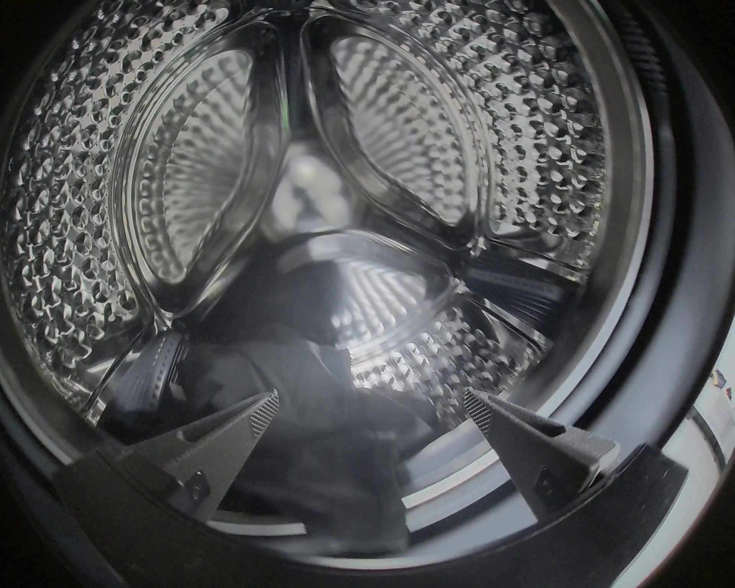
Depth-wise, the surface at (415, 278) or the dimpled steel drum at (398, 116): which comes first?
The dimpled steel drum at (398, 116) sits closer.
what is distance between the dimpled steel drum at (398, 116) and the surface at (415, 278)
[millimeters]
About 223 millimeters apart.
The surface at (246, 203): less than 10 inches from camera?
yep
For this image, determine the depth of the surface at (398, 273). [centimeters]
28.5 centimeters.
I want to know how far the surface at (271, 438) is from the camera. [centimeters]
Looks like 10.9 centimeters.
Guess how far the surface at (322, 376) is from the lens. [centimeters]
15.4 centimeters from the camera.
